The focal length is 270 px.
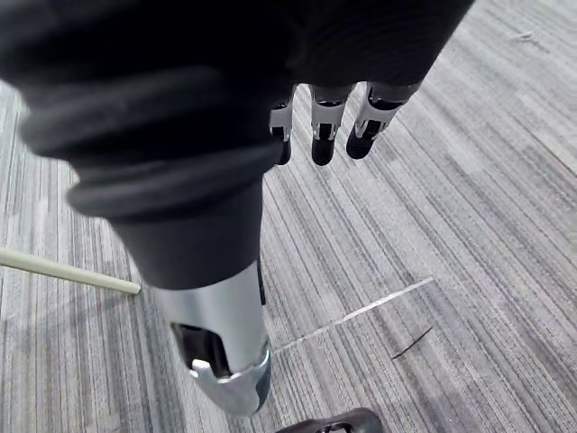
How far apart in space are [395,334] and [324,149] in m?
0.431

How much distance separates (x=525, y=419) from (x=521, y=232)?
1.026 ft

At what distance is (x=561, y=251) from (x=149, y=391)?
80.8 cm

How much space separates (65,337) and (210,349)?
0.772 meters

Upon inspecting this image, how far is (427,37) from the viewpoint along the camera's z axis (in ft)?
0.219

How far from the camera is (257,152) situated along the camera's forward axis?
5.0 cm

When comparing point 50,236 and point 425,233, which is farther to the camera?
point 50,236

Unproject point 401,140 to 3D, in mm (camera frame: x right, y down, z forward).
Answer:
(283, -200, 643)

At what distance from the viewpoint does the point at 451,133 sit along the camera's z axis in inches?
24.47

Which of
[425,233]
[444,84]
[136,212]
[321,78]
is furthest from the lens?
[444,84]

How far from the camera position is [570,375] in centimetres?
40.5

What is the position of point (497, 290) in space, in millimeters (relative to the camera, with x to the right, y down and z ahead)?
(382, 114, 484)

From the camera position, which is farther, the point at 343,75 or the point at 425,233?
the point at 425,233

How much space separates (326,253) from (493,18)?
31.05 inches

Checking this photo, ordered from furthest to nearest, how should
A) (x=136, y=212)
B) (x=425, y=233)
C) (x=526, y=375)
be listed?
(x=425, y=233) → (x=526, y=375) → (x=136, y=212)

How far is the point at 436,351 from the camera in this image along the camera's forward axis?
46.4 centimetres

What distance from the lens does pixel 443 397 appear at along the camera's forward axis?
431mm

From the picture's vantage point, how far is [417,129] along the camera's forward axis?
0.645 meters

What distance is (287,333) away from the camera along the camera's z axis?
1.734 feet

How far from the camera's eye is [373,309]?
0.511 m

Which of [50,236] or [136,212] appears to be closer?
[136,212]

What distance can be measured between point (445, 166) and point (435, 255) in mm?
205

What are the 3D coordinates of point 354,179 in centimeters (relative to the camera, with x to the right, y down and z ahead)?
(17.0, -10.6, 63.0)
